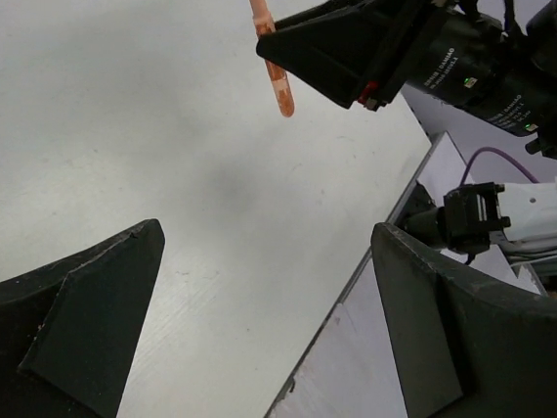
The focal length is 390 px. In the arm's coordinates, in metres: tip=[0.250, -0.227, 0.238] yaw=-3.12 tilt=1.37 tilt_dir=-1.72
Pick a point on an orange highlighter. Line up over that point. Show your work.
Orange highlighter: pixel (263, 21)
Where the gripper would land: (99, 295)
Offset right in the picture ≈ 0.033 m
Offset up in the picture ≈ 0.177 m
Picture right, in the arm's axes = (cos(yaw), sin(yaw)) = (cos(-3.12), sin(-3.12)) = (-1.000, -0.022)
Picture up, in the arm's axes = (-sin(yaw), cos(yaw)) = (0.022, -1.000)
Move = offset right × picture right + offset up × picture up = 0.033 × (-1.000, -0.022) + 0.177 × (0.022, -1.000) = (-0.029, -0.178) m
Target = tip + move = (0.250, -0.227) + (-0.029, -0.178) = (0.221, -0.405) m
Length of the move = √((-0.029)² + (-0.178)²) = 0.180 m
Lined up before moving (within 0.02 m)? 0.180 ≥ 0.02, so no
